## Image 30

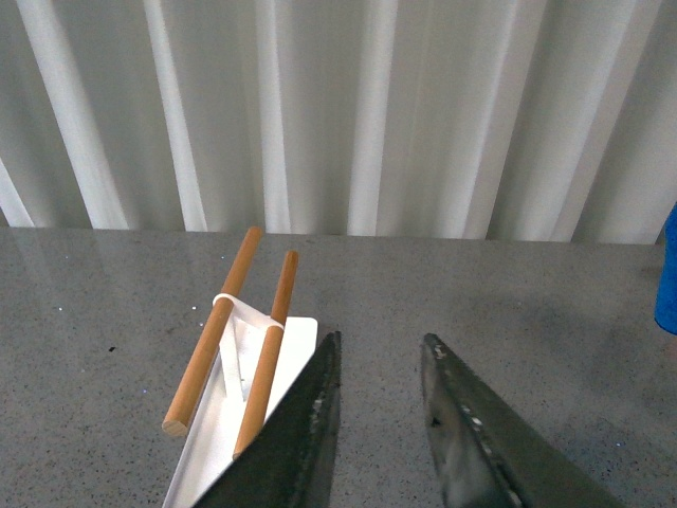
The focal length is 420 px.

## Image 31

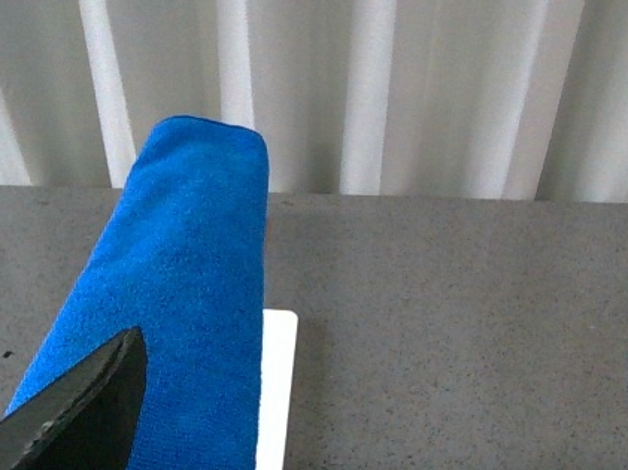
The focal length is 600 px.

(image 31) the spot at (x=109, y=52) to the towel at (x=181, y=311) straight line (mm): 440
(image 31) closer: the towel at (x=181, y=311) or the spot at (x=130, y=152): towel at (x=181, y=311)
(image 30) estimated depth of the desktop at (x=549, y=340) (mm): 517
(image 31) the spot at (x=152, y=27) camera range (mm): 623
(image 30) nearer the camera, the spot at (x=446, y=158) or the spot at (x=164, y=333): spot at (x=164, y=333)
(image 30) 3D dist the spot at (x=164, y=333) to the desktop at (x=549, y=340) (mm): 467
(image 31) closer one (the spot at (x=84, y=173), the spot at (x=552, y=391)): spot at (x=552, y=391)
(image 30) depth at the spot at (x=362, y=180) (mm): 656
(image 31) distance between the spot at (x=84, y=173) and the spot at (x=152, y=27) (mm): 218
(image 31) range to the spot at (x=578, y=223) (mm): 685
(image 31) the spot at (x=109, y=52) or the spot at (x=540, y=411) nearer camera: spot at (x=540, y=411)
